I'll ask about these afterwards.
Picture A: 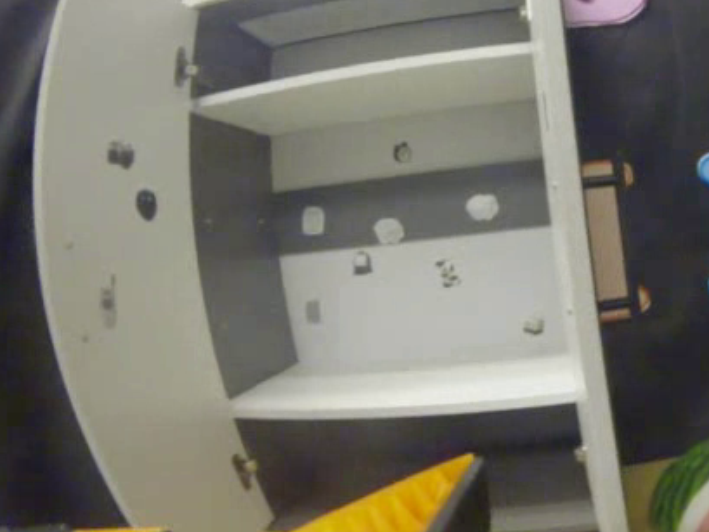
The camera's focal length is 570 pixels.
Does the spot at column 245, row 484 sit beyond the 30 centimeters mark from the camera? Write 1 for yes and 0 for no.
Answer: 1
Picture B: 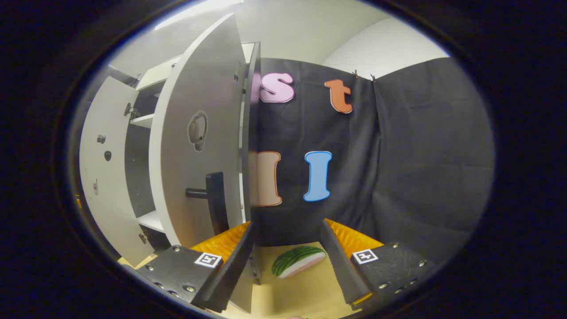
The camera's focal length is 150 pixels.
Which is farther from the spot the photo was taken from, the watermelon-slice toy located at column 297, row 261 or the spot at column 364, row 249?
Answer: The watermelon-slice toy located at column 297, row 261.
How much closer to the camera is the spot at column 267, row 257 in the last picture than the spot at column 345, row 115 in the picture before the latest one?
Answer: 23.4 centimeters.
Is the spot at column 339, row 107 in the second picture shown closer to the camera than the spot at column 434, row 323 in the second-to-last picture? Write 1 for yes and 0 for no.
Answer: 1
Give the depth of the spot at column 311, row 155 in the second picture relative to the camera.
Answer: 74.2 centimeters.
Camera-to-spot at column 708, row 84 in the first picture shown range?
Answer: 80.3 centimeters.
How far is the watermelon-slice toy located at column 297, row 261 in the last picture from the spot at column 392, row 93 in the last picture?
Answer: 125.7 centimeters.
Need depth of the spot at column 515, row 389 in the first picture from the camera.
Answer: 70.6 centimeters.
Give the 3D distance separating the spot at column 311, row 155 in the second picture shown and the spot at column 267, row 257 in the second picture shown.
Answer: 70.4 centimeters.
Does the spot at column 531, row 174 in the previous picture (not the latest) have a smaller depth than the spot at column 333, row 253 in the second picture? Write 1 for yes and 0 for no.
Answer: 0
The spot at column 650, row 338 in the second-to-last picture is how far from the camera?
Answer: 89.5 centimeters.
